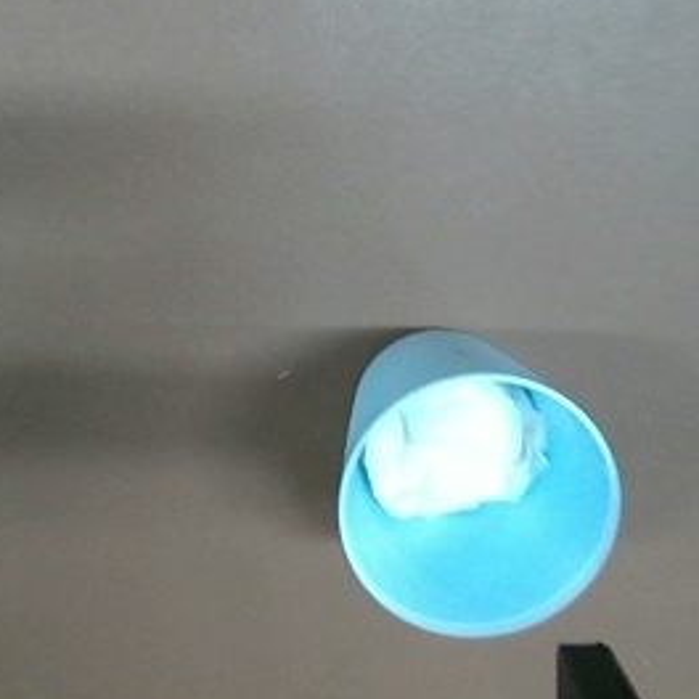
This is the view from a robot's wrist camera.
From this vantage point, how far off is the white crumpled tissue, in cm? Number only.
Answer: 32.4
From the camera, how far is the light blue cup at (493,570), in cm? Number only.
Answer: 30.9
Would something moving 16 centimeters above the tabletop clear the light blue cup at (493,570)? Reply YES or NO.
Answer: YES
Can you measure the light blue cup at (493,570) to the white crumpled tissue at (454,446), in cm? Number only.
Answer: 4.0
